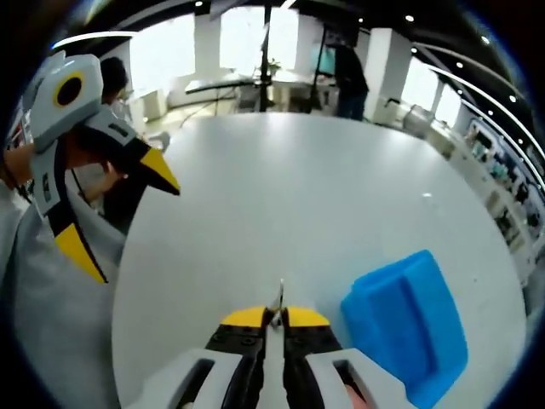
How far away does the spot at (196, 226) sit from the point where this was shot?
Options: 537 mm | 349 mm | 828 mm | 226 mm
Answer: 226 mm
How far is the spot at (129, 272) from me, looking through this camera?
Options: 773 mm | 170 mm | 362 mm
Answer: 170 mm
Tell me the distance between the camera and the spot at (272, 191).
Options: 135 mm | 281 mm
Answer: 281 mm
